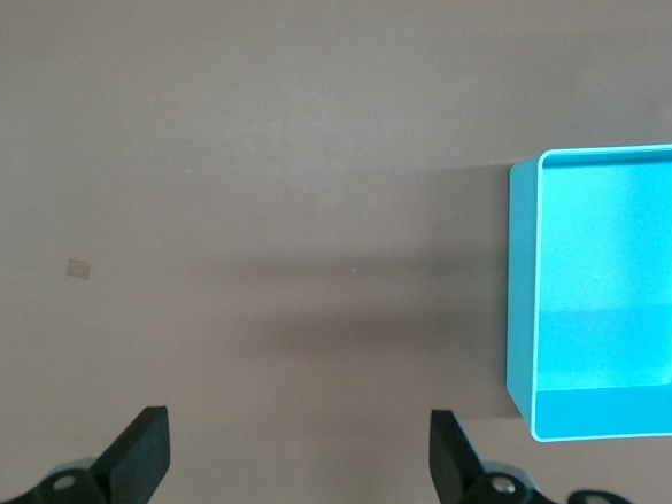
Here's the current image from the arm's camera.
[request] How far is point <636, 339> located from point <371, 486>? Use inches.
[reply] 16.0
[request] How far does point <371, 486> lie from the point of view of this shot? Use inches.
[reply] 24.2
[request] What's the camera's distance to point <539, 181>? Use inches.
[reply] 17.8
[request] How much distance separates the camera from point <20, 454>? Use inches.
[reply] 24.0
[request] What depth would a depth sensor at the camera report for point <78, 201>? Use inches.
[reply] 21.8
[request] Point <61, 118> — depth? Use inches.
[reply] 21.2
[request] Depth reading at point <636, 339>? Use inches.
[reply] 22.7
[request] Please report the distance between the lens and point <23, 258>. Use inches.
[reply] 22.3
